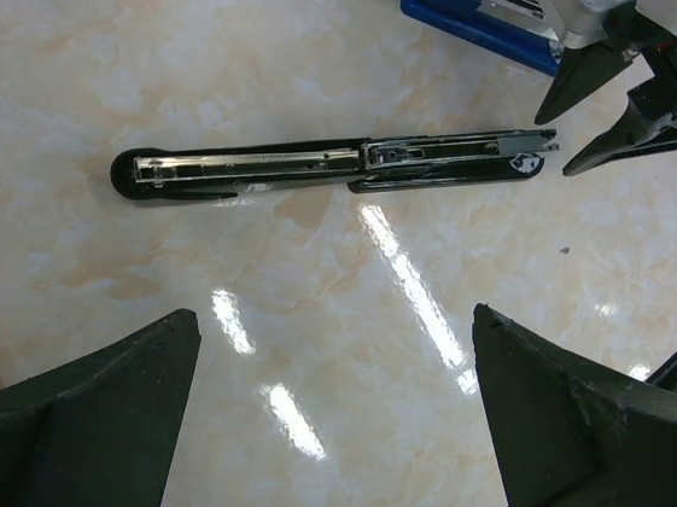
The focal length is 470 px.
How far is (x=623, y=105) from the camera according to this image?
1.270ft

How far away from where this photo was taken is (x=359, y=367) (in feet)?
0.969

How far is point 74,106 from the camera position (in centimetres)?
26.2

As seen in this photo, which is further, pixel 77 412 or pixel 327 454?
pixel 327 454

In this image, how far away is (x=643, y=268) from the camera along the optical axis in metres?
0.374

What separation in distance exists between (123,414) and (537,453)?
8.8 cm

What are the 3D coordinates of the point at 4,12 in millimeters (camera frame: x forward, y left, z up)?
(257, 186, 134)

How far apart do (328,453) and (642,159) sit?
1.107 feet

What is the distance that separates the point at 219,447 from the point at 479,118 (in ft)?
0.919

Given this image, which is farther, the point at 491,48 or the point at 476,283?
the point at 491,48

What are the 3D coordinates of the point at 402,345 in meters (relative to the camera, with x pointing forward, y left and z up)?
(0.306, -0.041, -0.060)

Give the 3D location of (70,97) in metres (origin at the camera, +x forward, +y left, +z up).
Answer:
(0.263, 0.152, 0.088)

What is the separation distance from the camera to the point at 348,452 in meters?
0.287

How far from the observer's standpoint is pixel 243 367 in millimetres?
274

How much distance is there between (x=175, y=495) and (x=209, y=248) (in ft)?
0.458

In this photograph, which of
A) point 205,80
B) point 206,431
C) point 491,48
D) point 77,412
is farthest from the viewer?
point 491,48

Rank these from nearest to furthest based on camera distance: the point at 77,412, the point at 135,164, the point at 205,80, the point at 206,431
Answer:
the point at 77,412
the point at 135,164
the point at 206,431
the point at 205,80

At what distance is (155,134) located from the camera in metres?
0.274

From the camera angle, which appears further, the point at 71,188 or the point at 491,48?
the point at 491,48

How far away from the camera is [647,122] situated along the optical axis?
0.212 meters

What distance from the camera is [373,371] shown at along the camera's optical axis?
29.8 centimetres

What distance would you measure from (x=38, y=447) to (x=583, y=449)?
0.089 m

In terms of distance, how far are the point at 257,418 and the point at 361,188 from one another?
0.506 feet
